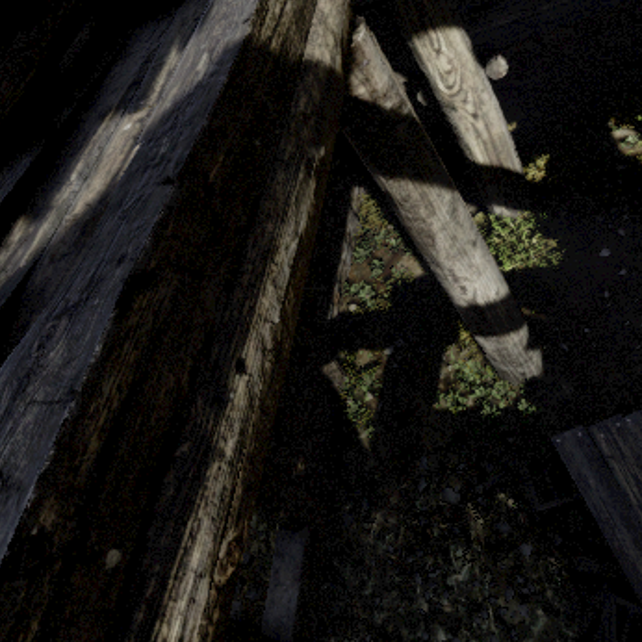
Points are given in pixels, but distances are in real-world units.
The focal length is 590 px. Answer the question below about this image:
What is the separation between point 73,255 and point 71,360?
0.77 metres

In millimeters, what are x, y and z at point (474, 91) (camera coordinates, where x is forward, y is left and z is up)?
(6059, -1643, 2463)

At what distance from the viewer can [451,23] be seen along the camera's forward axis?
545 cm

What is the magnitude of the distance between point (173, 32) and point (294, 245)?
1.64m

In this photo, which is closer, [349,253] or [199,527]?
[199,527]

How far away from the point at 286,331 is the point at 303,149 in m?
0.86

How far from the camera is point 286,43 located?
8.87 feet

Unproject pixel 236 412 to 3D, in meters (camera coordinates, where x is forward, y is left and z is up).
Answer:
(2.02, 0.28, -0.28)

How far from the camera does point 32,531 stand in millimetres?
1461

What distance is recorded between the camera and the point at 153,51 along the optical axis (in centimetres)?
315

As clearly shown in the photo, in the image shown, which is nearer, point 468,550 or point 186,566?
point 186,566

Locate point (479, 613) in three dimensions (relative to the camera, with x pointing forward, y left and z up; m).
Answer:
(7.18, -1.72, -3.09)

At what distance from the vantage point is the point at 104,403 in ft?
5.42

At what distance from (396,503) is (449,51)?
18.1 feet

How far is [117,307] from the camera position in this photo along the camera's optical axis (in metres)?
1.69

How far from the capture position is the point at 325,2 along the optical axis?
319 centimetres

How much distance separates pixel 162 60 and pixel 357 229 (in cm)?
660

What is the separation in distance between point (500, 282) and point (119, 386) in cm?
470

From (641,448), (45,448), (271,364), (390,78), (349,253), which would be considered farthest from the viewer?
(349,253)

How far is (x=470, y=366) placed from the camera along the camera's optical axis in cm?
741

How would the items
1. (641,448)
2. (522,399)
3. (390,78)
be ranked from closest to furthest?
(390,78) < (641,448) < (522,399)

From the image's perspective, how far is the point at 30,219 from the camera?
8.74ft
